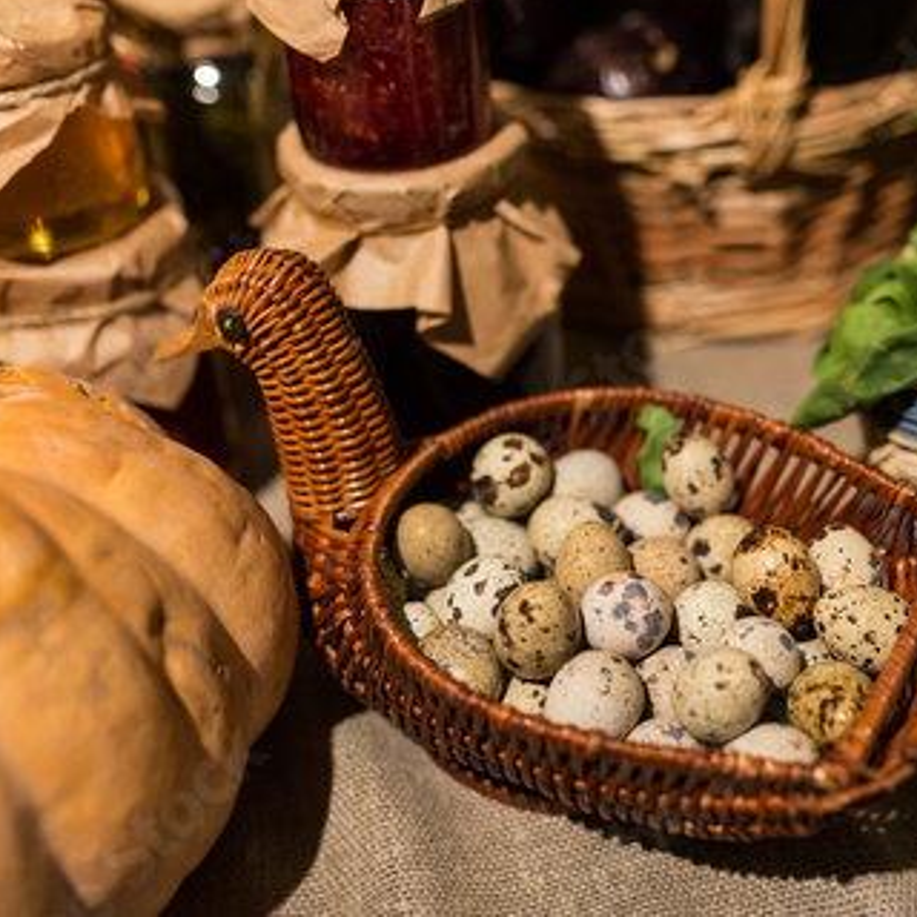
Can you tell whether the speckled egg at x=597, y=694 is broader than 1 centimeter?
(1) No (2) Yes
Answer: 2
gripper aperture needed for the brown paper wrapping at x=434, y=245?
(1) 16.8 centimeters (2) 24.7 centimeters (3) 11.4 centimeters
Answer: 3
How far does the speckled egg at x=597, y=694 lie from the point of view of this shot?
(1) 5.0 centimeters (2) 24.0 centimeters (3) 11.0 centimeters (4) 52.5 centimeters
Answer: 4
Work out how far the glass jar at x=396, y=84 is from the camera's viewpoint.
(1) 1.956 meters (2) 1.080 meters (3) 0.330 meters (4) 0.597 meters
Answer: 4
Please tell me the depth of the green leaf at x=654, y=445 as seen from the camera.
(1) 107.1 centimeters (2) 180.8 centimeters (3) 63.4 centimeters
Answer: 3
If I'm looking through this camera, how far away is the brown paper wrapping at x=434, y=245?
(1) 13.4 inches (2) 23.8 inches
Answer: 2
